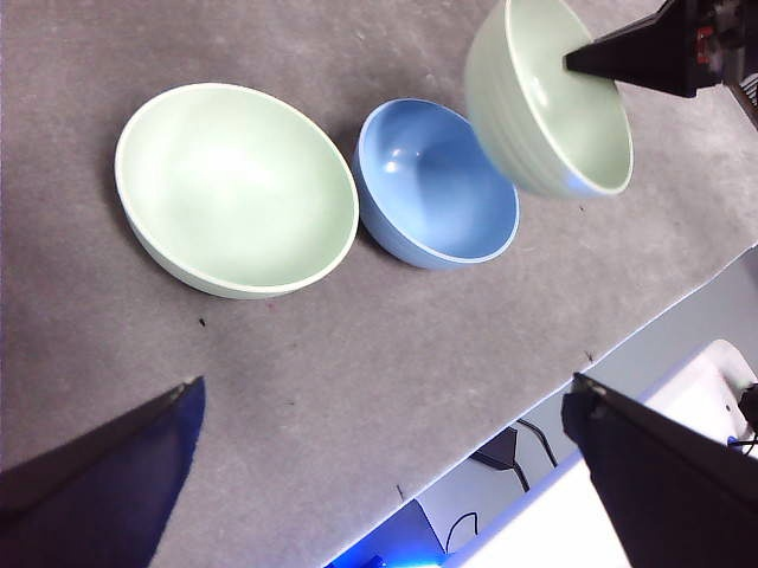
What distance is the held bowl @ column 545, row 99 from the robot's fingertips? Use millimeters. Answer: 329 mm
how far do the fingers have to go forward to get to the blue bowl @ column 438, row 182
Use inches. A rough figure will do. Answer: 13 in
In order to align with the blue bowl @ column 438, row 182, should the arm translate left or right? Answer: Right
